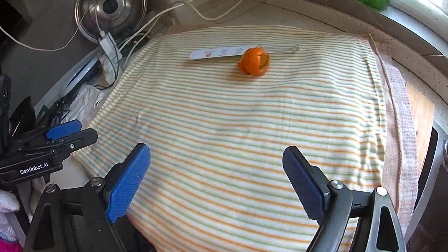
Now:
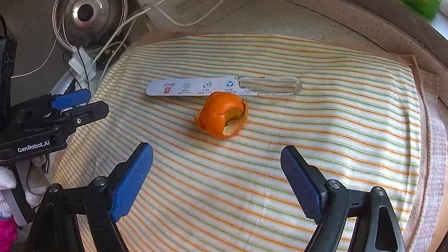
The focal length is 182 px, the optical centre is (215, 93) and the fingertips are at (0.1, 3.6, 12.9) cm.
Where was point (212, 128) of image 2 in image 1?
[251, 66]
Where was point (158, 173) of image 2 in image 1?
[210, 104]
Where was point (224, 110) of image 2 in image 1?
[259, 54]
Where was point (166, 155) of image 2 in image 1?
[214, 92]
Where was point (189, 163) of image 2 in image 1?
[234, 93]
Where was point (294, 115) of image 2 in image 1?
[297, 62]
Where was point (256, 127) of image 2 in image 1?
[275, 69]
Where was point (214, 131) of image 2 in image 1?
[253, 67]
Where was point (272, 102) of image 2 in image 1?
[282, 57]
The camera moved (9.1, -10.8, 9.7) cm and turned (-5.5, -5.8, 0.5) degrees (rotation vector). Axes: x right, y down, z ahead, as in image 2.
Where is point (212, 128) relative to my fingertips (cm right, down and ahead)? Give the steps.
Match in image 1: (251, 66)
Lens distortion: small
With the camera's turn undone = (251, 66) rotated by (5.5, 5.8, -0.5) degrees = (271, 46)
Shift in y = 46 - 128 = -82 px
Pixels from centre = 46 - 93 = -47 px
Depth = (focal length * move down - pixels from centre * move ahead) / shift = (182 * (-10.8) - (-47) * 9.7) / (-82) = (-1965.6 - (-455.9)) / (-82) = -1509.7 / (-82) = 18.4 cm
Right of the camera = (x - centre x) * depth / focal length = (212 - 215) * 18.4 / 182 = -0.3 cm
Down from the camera = (y - centre y) * depth / focal length = (128 - 93) * 18.4 / 182 = 3.5 cm
Offset = (right, down, depth) - fingertips = (-0.3, 3.5, 18.4) - (0.1, 3.6, 12.9) = (-0.4, -0.1, 5.5) cm
Between the fingers? no
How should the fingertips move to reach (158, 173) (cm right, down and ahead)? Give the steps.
Match in image 1: (210, 104)
Lens distortion: too large to triangulate
Depth by eye ~ 19.9 cm
Right of the camera ~ -6.9 cm
Down from the camera ~ 9.6 cm
Offset = (right, down, depth) - fingertips = (-6.9, 9.6, 19.9) - (0.1, 3.6, 12.9) = (-7.0, 6.0, 7.0) cm
Between the fingers? no
